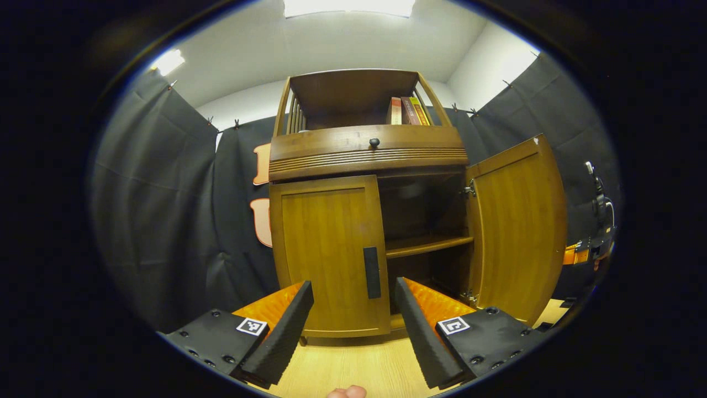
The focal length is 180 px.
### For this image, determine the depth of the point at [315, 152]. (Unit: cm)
40.5

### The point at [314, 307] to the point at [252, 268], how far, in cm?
66.6

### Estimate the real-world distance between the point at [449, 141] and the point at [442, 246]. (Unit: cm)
32.2

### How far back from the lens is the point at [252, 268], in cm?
81.6

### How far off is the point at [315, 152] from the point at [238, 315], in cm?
39.9

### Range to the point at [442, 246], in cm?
38.7

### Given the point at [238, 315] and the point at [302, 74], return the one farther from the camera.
point at [302, 74]

